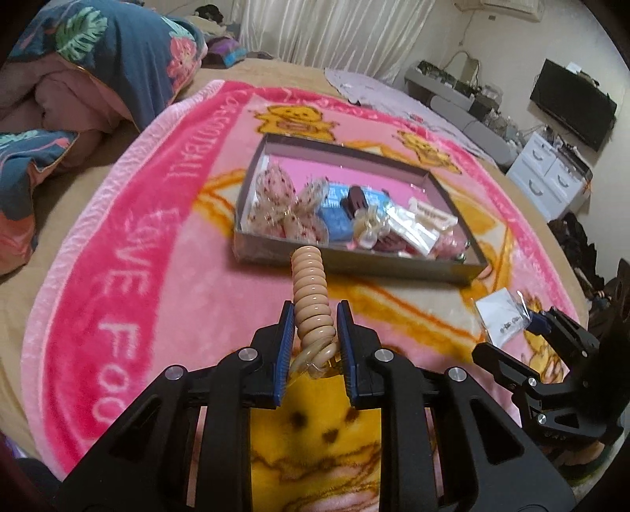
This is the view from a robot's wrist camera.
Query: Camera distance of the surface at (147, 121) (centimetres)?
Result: 29.9 centimetres.
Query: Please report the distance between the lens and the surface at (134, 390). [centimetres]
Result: 11.9 centimetres.
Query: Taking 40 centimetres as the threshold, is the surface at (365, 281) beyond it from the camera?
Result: No.
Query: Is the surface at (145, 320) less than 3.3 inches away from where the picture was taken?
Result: No.
